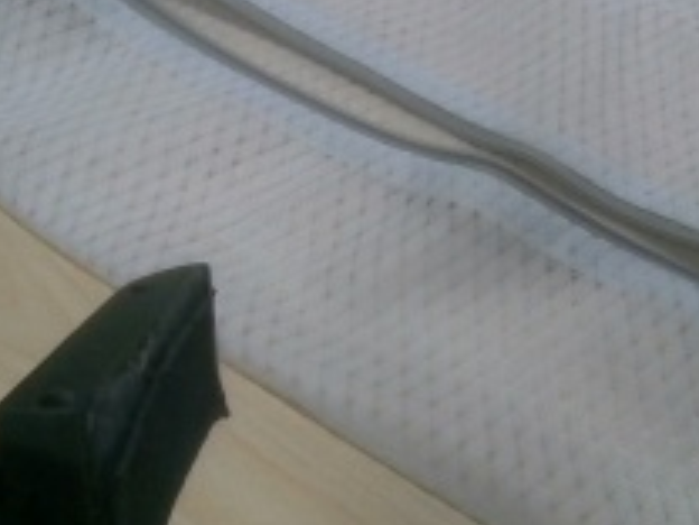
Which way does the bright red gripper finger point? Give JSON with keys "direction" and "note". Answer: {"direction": "up and to the right in the image", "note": "the finger is black or very dark, not bright red"}
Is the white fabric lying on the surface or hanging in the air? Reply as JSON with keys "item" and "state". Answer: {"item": "white fabric", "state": "lying on the surface"}
Measure the surface at <650, 294> to the surface at <693, 479>, straight line. Measure in centimetres. Answer in a sentence. Answer: The surface at <650, 294> and the surface at <693, 479> are 4.5 centimeters apart.
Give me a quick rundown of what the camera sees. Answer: A pale, dimpled or mesh-like fabric covers most of the view, with a grey line that looks like a zipper or piping running diagonally across the top. It lies on a light wood-look surface, visible at lower left. A dark gripper finger pokes in from the lower-left corner, and the image is a bit blurry.
depth from camera for the surface at <525, 254>
Measure in centimetres. Answer in a sentence. Answer: In camera coordinates, the surface at <525, 254> has a depth of 18.1 centimeters.
Looking at this photo, what's the depth of the surface at <650, 294>? Measure in centimetres. Answer in a sentence. Answer: From where the picture was taken, the surface at <650, 294> is about 17.5 centimeters away.
The zipper at <438, 146> is it farther from camera than the surface at <499, 341>? Answer: Yes.
